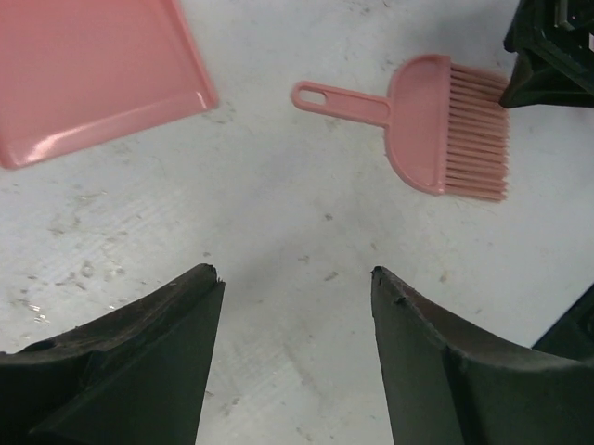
Relative to where the hand is now, is the brush handle at (342, 104) left or right? Use a full sentence. -> The brush handle at (342, 104) lies to the gripper's right.
What's the distance from the claw tips to the pink dustpan at (81, 71)? Reply in plain English. -> Straight-line range from the fingertips to the pink dustpan at (81, 71): 226 millimeters.
Along the gripper's pointing direction, would the brush handle at (342, 104) lie beyond a 100 millimeters advance? -> Yes
